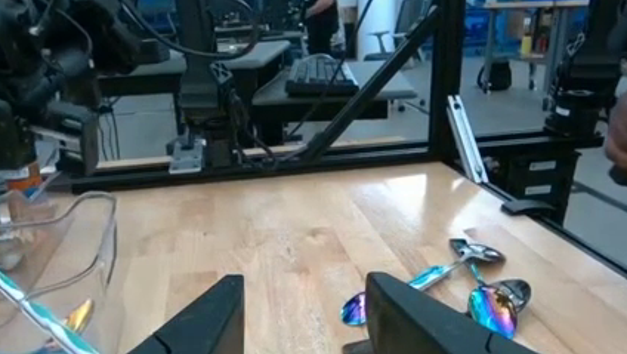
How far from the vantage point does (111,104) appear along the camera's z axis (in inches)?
44.41

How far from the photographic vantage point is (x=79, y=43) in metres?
0.419

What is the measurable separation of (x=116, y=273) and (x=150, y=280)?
4.6cm

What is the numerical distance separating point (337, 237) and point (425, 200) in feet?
0.529

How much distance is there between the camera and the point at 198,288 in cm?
45.3

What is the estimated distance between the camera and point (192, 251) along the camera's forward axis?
528 millimetres

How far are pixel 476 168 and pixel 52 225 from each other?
0.594 meters

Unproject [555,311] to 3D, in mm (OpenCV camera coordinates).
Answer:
(199, 113, 417)

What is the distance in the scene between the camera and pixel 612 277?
0.468 m

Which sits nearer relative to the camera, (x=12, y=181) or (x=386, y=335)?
(x=386, y=335)

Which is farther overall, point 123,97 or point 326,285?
point 123,97

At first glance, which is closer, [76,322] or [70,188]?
[76,322]

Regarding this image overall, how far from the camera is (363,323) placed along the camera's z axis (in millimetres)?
400

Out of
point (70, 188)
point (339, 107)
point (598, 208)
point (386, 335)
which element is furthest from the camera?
point (598, 208)

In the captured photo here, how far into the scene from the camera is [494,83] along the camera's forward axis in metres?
5.191

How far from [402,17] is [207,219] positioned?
494.9 cm

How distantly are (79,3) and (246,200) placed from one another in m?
0.341

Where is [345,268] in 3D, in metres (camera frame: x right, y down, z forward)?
(0.031, 0.093, 0.486)

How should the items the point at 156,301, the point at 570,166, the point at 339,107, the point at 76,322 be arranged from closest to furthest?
the point at 76,322
the point at 156,301
the point at 570,166
the point at 339,107

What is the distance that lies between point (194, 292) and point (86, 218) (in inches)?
10.50

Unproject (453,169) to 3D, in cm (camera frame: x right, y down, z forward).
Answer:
(21.2, -1.0, 77.2)

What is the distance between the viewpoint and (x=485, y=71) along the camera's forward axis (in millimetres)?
5142

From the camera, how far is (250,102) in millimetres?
1059
